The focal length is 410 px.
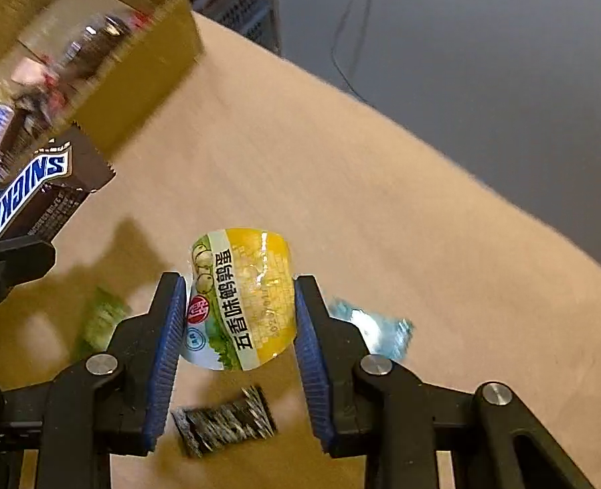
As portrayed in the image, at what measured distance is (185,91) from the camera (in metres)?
0.243

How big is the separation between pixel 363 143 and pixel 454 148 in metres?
0.679

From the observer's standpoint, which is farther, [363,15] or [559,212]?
[559,212]

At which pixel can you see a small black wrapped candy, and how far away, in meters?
(223, 420), 0.203 meters

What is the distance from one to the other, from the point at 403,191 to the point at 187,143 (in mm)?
131

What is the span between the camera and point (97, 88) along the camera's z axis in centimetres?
18.3

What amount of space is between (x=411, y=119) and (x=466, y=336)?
2.359 feet

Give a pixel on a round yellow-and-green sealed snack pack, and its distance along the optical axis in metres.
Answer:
[241,297], 0.110 metres

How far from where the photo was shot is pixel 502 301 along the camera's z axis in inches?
8.58

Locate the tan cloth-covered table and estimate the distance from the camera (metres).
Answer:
(431, 240), 0.225 metres

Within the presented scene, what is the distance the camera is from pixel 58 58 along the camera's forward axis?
0.212 meters

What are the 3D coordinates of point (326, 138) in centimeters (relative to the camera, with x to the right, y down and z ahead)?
(1.6, -6.1, 23.7)

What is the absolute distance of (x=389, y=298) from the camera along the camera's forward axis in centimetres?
21.9

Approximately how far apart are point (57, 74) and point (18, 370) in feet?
0.623

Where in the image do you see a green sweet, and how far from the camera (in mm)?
[104, 317], 212 mm

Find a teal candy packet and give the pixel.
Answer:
[371, 327]

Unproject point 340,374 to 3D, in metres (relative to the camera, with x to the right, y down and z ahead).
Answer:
(0.009, 0.027, 0.084)

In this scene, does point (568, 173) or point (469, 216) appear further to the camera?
point (568, 173)

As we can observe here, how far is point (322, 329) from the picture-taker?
3.86 inches

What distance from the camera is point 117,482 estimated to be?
0.195 metres

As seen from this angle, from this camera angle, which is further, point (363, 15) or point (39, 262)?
point (363, 15)

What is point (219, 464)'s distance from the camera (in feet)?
0.657
